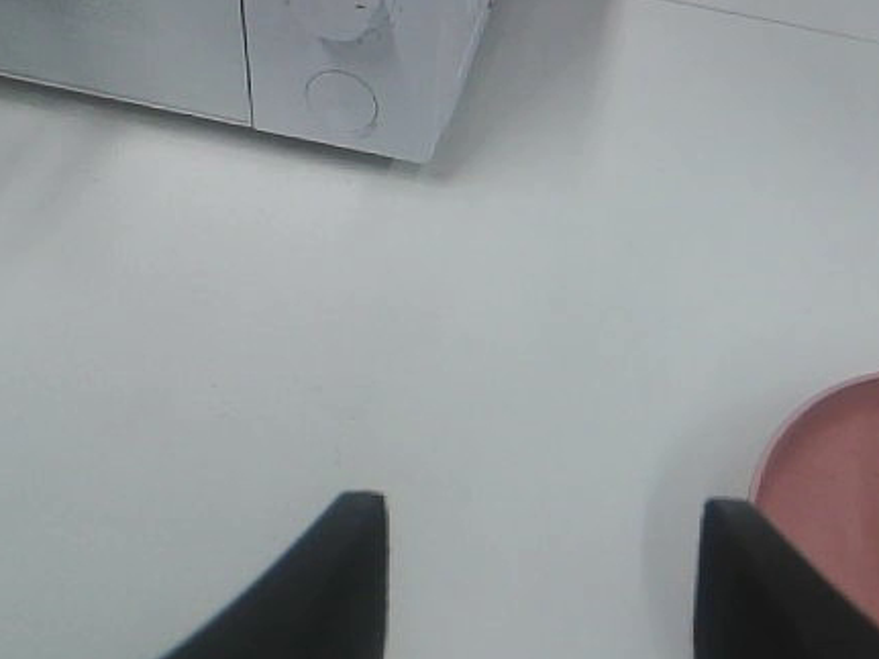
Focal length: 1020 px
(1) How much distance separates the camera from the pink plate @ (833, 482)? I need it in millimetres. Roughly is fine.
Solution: 426 millimetres.
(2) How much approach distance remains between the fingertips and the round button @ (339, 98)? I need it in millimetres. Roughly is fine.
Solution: 400 millimetres.
